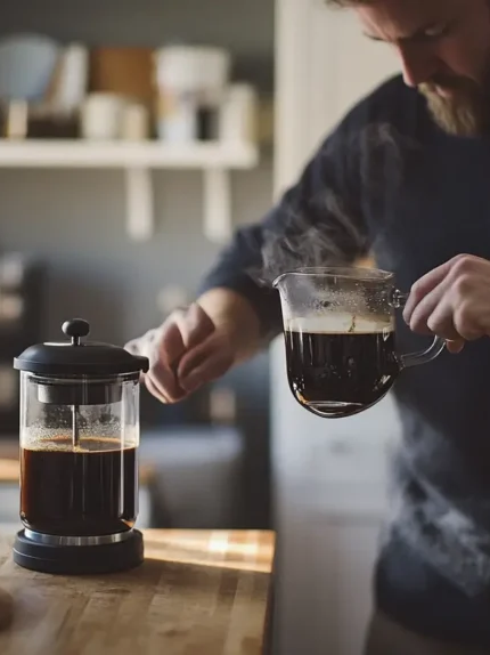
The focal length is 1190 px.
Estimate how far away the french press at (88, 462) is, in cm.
143.8
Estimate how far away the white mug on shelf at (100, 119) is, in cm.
323.2
